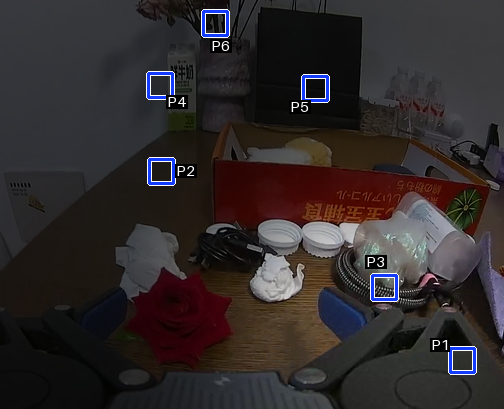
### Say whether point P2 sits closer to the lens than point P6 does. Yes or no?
yes

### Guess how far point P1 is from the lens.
0.055 m

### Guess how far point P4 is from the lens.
0.794 m

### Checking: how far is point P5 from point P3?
0.589 m

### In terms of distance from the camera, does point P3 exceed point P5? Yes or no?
no

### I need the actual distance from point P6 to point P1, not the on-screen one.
0.734 m

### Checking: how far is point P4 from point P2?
0.466 m

